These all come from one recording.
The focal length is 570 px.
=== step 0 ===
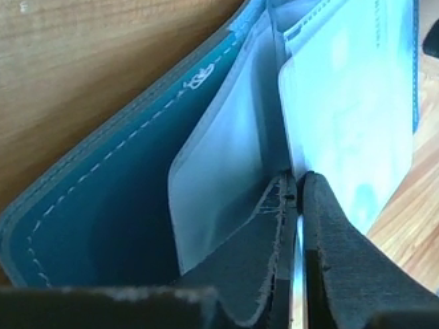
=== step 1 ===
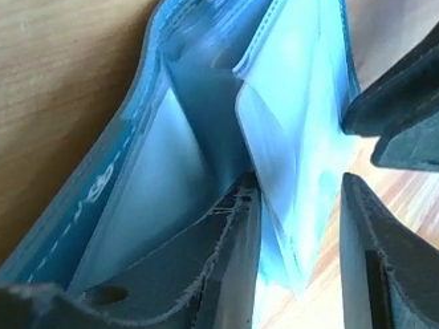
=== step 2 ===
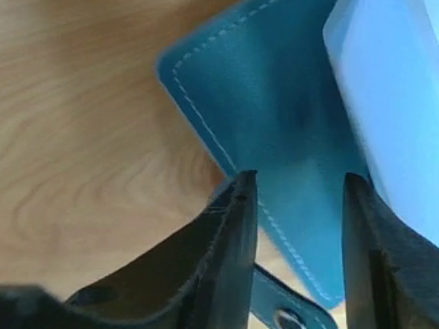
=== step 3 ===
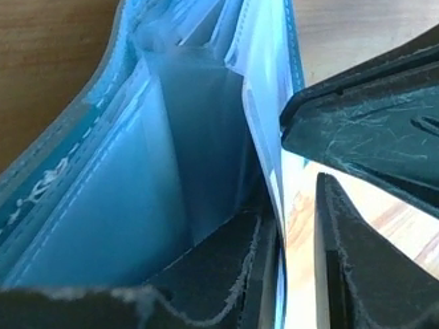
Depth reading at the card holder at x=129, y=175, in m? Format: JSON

{"estimate_m": 0.128}

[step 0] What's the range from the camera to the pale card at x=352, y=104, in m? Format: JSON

{"estimate_m": 0.155}

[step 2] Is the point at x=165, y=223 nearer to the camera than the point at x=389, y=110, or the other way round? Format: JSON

{"estimate": "point at x=389, y=110"}

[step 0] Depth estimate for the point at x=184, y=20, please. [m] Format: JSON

{"estimate_m": 0.116}

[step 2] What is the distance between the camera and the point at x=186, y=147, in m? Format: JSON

{"estimate_m": 0.166}

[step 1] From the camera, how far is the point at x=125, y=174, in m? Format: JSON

{"estimate_m": 0.118}

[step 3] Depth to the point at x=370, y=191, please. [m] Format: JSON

{"estimate_m": 0.280}

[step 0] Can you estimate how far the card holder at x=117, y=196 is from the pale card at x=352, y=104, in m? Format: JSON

{"estimate_m": 0.075}

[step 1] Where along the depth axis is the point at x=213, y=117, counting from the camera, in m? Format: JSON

{"estimate_m": 0.130}

